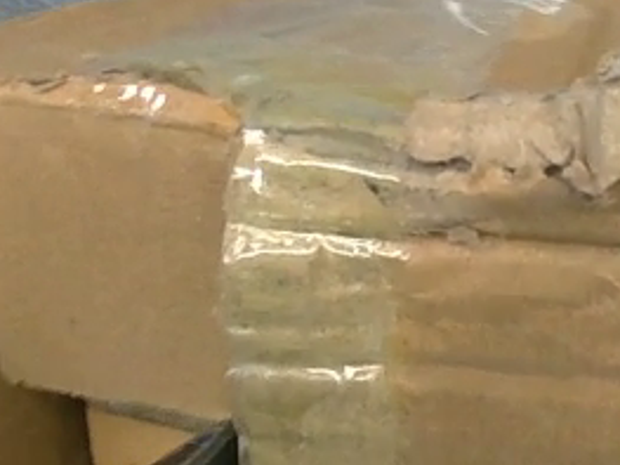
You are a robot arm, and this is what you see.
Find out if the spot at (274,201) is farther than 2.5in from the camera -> Yes.
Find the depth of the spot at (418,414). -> The spot at (418,414) sits about 12cm away.
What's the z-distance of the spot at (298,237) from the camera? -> The depth is 11cm.
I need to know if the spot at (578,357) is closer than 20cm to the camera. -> Yes.
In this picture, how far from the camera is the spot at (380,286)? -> It's 11cm away.
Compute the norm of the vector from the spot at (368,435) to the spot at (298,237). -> Somewhere around 3cm.
